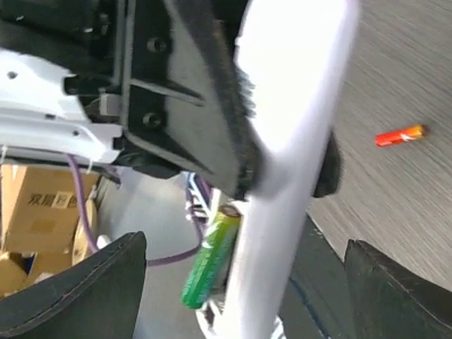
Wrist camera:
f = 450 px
Looking at the image, how far left or right of the fingertips is the orange battery seen at column 413, row 132?
(a) 4.9 inches left (b) 4.9 inches right
=> (b)
What's the forward offset of the green battery seen at column 219, row 239 from the fingertips along the tool axis?
=> 0.3 inches
Q: lateral offset of the green battery seen at column 219, row 239 from the end effector's fingertips.
=> 0.4 inches left
What's the approach distance from the fingertips to the orange battery seen at column 413, row 132?
(a) 1.5 inches (b) 6.6 inches (c) 3.2 inches
=> (b)
